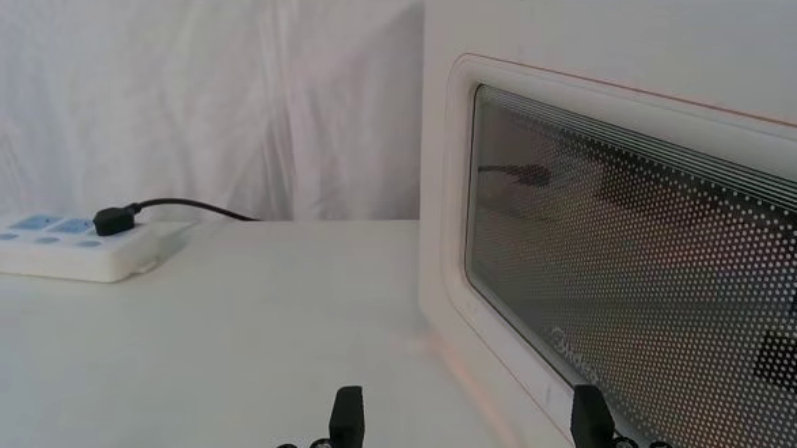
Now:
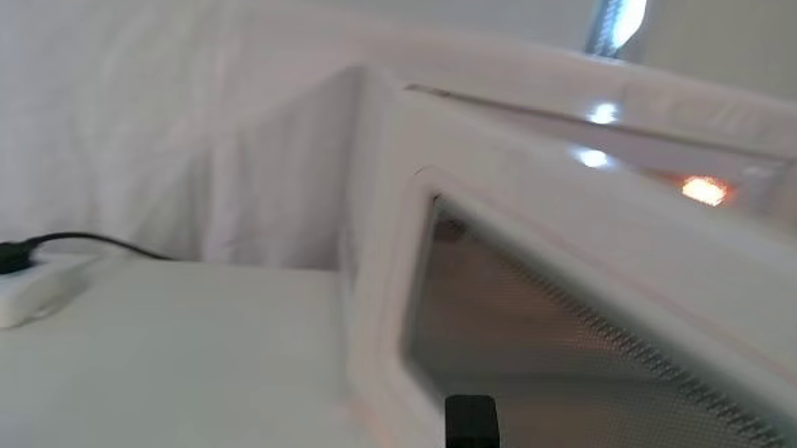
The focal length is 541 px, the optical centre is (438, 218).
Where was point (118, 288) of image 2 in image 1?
[212, 246]
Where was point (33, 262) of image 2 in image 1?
[136, 225]
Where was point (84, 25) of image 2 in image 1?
[159, 4]
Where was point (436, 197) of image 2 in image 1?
[480, 86]
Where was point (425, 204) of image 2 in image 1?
[468, 97]
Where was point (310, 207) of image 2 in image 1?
[388, 157]
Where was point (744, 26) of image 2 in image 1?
out of view
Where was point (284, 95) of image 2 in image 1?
[348, 45]
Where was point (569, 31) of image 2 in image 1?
out of view
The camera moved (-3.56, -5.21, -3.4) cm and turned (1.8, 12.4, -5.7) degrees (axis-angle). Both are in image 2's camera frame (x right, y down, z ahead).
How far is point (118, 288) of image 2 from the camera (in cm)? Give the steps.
Match in image 1: (212, 246)
Lens distortion: small
With the camera's turn undone = (212, 246) rotated by (-1.8, -12.4, 5.7) degrees = (55, 236)
Parallax in x = 55 - 118 = -63 px
Pixels from centre = 55 - 438 = -383 px
Depth = (focal length × move right - pixels from centre × move ahead) / parallax = (541 × (-3.56) - (-383) × (-3.4)) / (-63) = (-1925.96 - 1302.2) / (-63) = -3228.16 / (-63) = 51.2 cm
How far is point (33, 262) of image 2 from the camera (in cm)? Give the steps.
Match in image 1: (136, 225)
Lens distortion: small
With the camera's turn undone = (136, 225) rotated by (-1.8, -12.4, 5.7) degrees = (-42, 203)
Parallax in x = -42 - 33 = -75 px
Pixels from centre = -42 - 438 = -480 px
Depth = (focal length × move right - pixels from centre × move ahead) / parallax = (541 × (-3.56) - (-480) × (-3.4)) / (-75) = (-1925.96 - 1632) / (-75) = -3557.96 / (-75) = 47.4 cm
